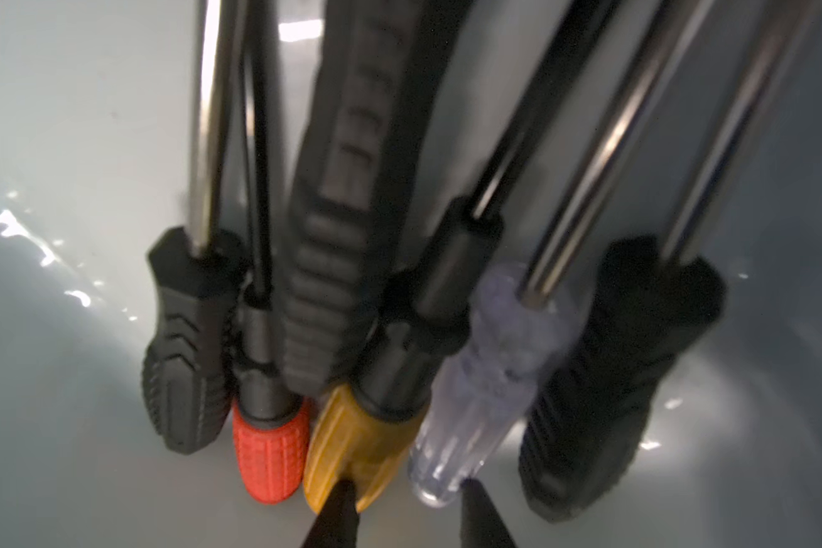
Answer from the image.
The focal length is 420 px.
Working up from the photo's lower edge, would the black screwdriver at x=187, y=363 be met sooner than the red screwdriver at x=269, y=457? -> No.
If the image were flipped left-to-right, on which side of the black screwdriver at x=187, y=363 would the yellow screwdriver at x=357, y=457 be, left or right? -> Left.
If I'm facing the camera, should I look to my left or right of the black screwdriver at x=187, y=363 to find the yellow screwdriver at x=357, y=457? -> Left.
If the picture were mirrored top-to-bottom, would the yellow screwdriver at x=357, y=457 then sit nearer the bottom edge than the black screwdriver at x=187, y=363? -> No.
If you were moving the red screwdriver at x=269, y=457 instead, would you move it left or right, as the camera sees it, to put it dead centre? -> Right.
